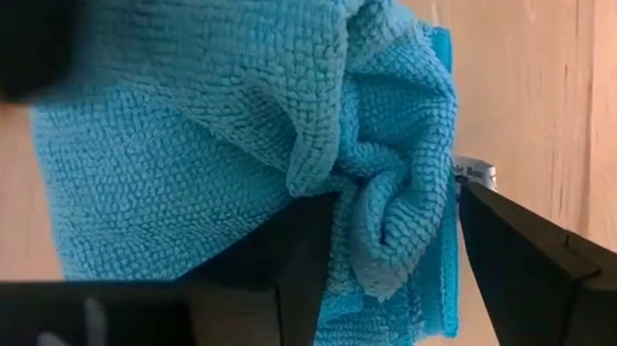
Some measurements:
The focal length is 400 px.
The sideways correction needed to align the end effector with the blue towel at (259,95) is 0.033 m left.
